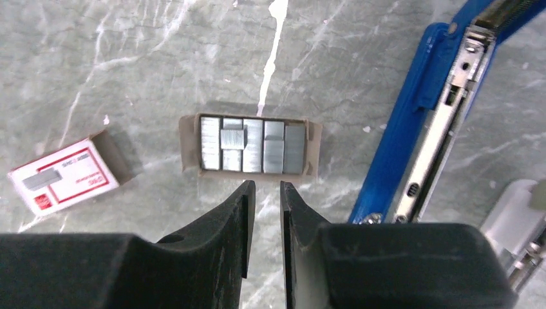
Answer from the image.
Relative to the camera, the spot at (490, 81) is deeper than the spot at (441, 237) by 13.4 centimetres.
From the look of it, the pale off-white bar at (515, 219) is 17.3 centimetres from the camera.
The spot at (384, 132) lies at roughly 18.0 centimetres from the camera.
The blue stapler at (411, 129) lies at a distance from the pale off-white bar at (515, 219) of about 8.9 centimetres.
